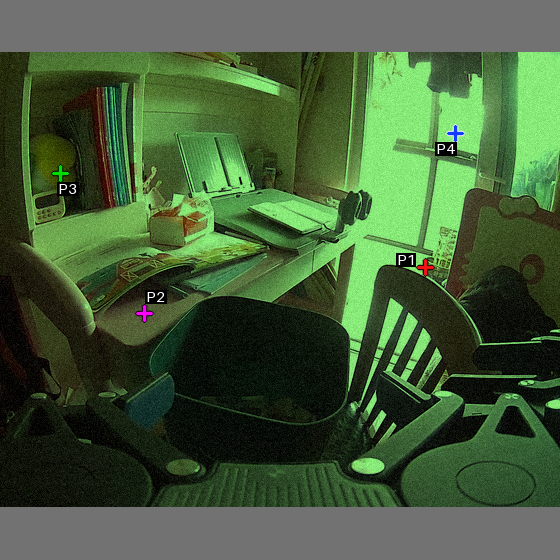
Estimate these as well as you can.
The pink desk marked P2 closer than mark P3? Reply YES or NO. YES
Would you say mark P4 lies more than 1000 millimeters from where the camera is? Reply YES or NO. YES
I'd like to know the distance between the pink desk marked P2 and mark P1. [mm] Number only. 2723
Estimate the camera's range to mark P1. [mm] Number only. 2675
